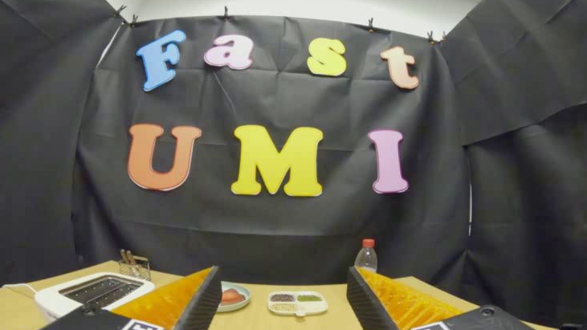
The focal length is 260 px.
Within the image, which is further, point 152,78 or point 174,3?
point 174,3

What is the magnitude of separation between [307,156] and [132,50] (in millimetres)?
1092

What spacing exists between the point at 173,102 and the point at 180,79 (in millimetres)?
129

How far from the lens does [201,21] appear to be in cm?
109.4

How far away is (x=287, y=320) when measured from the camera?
0.520 metres

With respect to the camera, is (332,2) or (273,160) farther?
(332,2)

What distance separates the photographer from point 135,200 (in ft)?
2.964

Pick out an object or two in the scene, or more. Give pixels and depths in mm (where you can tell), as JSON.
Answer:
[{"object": "red cap", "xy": [368, 243], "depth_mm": 629}, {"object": "small divided tray", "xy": [297, 303], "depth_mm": 612}, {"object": "white toaster", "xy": [94, 292]}, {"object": "small dish", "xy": [234, 297], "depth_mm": 620}]

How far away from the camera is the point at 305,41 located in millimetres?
1129

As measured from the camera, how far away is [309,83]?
1.093 m

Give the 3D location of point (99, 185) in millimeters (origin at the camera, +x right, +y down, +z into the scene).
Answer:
(-804, 104, 843)

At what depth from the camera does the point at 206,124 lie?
102.5 cm

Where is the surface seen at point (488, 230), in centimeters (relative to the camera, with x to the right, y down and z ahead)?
(82.9, 32.8, 83.2)

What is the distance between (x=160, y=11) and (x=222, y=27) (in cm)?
80.3

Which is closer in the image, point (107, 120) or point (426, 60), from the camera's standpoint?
point (107, 120)

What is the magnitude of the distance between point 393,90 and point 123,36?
4.724ft

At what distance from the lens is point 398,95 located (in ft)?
3.630

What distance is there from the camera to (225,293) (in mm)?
642
